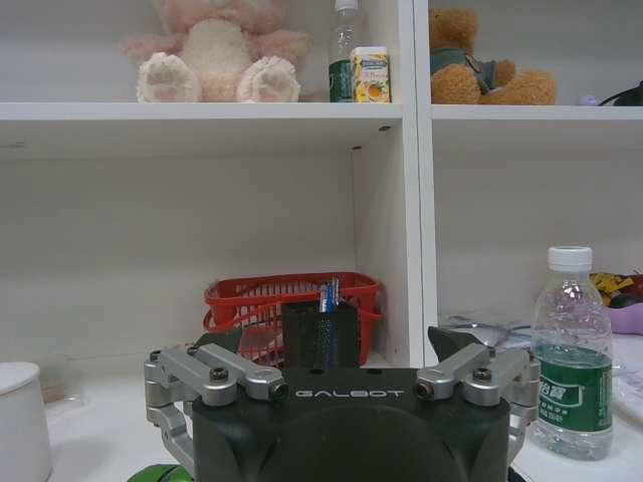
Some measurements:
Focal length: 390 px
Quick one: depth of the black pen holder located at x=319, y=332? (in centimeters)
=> 43.4 cm.
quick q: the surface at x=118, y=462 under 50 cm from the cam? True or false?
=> True.
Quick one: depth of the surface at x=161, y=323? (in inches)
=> 26.2 in.
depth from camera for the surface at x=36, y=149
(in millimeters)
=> 540 mm.
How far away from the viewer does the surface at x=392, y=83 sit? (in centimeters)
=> 49.6 cm.
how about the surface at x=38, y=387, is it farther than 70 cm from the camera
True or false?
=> False.
